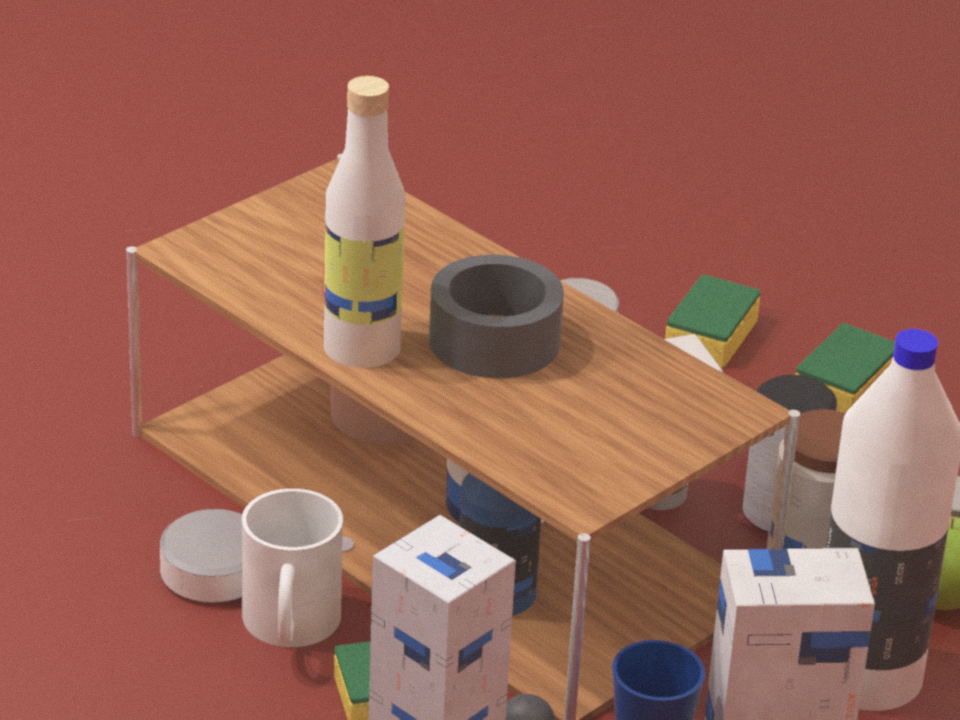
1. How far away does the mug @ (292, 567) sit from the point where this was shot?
Somewhere near 219 centimeters.
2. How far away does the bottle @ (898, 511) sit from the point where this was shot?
Somewhere near 210 centimeters.
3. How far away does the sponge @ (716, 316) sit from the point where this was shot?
Somewhere near 259 centimeters.
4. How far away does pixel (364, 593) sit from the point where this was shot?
Somewhere near 230 centimeters.
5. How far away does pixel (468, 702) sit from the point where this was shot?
Somewhere near 204 centimeters.
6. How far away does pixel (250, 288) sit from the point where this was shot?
Somewhere near 232 centimeters.
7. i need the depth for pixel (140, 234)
273 centimeters or so.
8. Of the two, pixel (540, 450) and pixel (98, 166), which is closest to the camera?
Pixel (540, 450) is the nearer one.
